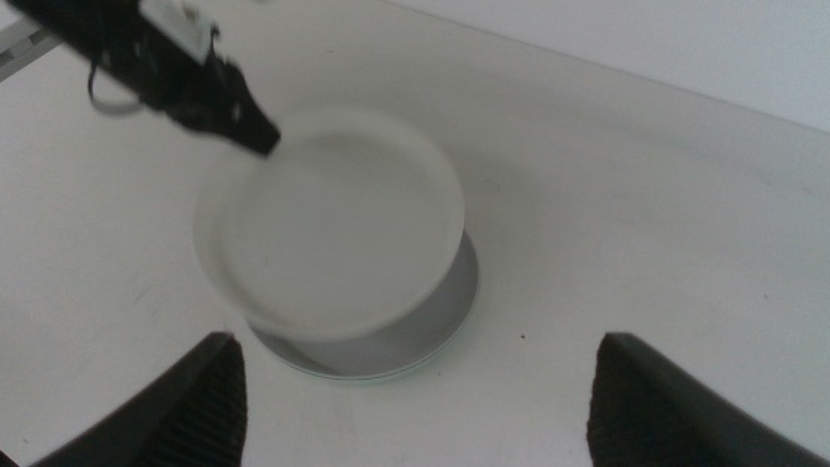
On which side, left or right, of the fingers is the grey-blue bowl seen at (452,301)?
A: left
B: right
=> B
Which direction and how far sideways to align the fingertips with the white bowl seen at (339,227)?
A: 1.6 inches to the right
B: 1.6 inches to the left
=> B
How far in front of the tool tip does the white bowl seen at (339,227) sit along the approach axis, ignoring sideways offset?
A: 9.4 inches
B: 6.3 inches
C: 13.9 inches
=> C
Along the approach axis only, how far from the fingertips to the grey-blue bowl seen at (452,301)?
A: 14.0 inches
B: 20.9 inches
=> A
